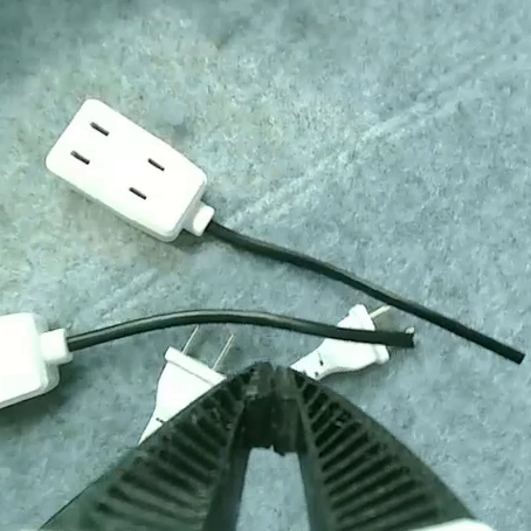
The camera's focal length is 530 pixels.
Edge to edge, the plug near (110, 158) spans 32 mm.
Along the camera's viewing axis, the plug near (110, 158) is 194 mm out.
